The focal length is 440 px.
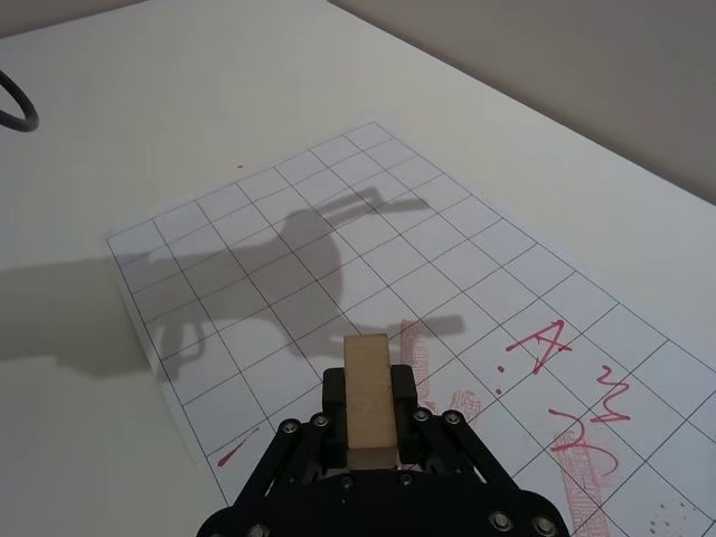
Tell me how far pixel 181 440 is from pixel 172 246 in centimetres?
11.6

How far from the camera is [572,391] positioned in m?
0.192

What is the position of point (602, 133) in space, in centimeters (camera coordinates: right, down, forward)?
(15.8, -8.8, 28.5)

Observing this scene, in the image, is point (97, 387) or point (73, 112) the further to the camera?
point (73, 112)

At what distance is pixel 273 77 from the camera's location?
35.8 centimetres

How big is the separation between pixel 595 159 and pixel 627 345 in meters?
0.131

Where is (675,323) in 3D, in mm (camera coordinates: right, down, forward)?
(150, 26, 207)

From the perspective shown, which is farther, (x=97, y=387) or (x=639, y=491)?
(x=97, y=387)

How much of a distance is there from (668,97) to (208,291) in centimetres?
28.0

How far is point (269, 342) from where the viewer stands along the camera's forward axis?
21.9 cm

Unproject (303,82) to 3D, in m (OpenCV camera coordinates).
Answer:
(-0.045, -0.150, 0.351)

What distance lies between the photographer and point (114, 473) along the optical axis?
0.190 m

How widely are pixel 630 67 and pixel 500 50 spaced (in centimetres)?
9.5

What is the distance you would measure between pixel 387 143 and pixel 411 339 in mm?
147

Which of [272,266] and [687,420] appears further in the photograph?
[272,266]

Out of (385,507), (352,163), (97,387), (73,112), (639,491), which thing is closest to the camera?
(385,507)

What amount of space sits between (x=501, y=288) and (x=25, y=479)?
23.7 cm

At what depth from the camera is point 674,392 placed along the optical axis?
0.189 meters

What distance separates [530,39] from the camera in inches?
11.64

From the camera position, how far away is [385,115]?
318mm

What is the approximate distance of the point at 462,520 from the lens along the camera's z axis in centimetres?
9.7

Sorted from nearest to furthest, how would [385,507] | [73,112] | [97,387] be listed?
1. [385,507]
2. [97,387]
3. [73,112]

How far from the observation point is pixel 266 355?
0.709 feet
